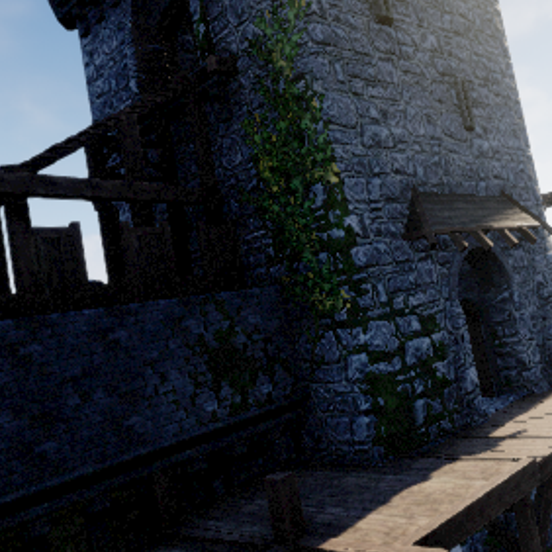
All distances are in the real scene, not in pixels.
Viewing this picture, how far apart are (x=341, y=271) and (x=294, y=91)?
13.3 feet

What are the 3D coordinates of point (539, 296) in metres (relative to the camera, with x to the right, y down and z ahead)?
(7.88, 0.59, 17.83)

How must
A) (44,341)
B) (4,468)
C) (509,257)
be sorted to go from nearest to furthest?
(4,468), (44,341), (509,257)

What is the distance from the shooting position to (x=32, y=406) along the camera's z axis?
1008 centimetres

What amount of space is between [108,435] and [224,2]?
10.2 meters

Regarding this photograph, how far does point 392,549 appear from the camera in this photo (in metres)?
8.09

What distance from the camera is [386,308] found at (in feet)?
43.6

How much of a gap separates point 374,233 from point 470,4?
31.5ft

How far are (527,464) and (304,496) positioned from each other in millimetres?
3964

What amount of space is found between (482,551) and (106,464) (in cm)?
785

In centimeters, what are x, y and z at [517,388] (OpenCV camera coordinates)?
(684, 313, 1700)

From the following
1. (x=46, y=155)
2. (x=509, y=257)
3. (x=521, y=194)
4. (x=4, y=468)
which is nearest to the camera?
(x=4, y=468)

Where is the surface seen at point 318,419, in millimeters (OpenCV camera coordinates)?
(1009, 3139, 13925)

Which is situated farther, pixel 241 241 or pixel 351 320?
pixel 241 241

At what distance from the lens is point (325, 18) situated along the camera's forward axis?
44.7ft

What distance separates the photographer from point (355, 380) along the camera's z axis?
1297 centimetres

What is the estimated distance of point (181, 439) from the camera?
11.7 m

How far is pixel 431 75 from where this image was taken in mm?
16094

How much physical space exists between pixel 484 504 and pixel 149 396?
5.92 m

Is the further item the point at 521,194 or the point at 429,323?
the point at 521,194

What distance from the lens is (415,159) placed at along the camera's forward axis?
1496cm

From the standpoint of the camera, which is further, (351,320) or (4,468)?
(351,320)

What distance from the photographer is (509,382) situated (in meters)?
17.2
